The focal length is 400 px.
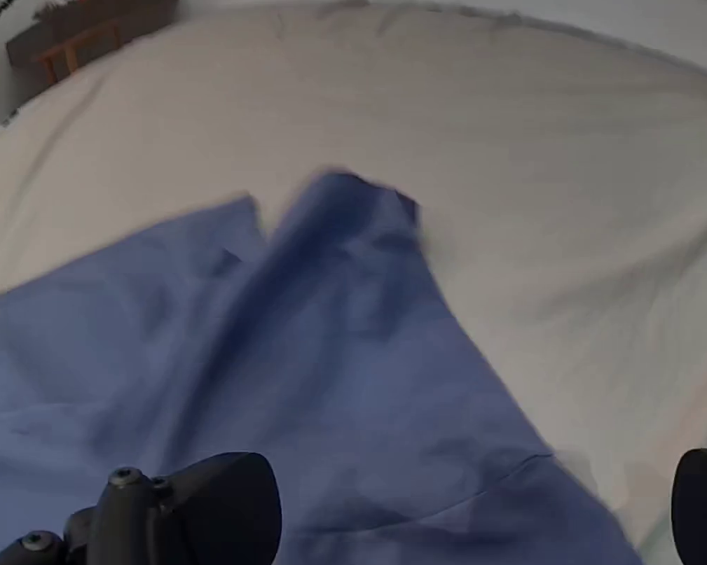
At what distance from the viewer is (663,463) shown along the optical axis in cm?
13.1

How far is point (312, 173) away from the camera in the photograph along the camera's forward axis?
0.335m

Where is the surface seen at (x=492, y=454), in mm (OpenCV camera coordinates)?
(57, 76, 156)

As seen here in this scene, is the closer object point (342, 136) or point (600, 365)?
point (600, 365)

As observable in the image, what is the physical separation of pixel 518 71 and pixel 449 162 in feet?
1.002

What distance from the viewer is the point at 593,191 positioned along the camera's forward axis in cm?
27.5

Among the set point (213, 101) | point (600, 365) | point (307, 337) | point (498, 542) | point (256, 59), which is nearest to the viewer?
point (498, 542)

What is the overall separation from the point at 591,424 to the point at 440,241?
0.148 metres

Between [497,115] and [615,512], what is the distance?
388mm

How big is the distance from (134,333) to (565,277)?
27.5 centimetres

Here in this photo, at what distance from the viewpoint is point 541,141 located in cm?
33.7

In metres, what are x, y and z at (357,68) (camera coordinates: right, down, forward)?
(-0.010, -0.308, 0.531)

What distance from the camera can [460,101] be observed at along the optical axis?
0.418 m

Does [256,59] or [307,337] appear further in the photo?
[256,59]

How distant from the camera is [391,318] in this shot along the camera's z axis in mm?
216

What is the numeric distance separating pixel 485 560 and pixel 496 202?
23.6cm

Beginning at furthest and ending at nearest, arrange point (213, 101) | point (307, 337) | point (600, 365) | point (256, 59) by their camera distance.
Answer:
point (256, 59) > point (213, 101) > point (307, 337) > point (600, 365)

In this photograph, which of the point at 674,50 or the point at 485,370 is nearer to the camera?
the point at 485,370

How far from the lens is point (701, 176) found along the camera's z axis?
277 millimetres

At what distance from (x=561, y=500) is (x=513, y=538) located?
0.027 meters

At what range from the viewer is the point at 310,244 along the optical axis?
9.42 inches

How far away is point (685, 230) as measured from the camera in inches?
8.96

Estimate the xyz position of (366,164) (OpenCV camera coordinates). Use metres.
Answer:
(0.009, -0.100, 0.334)
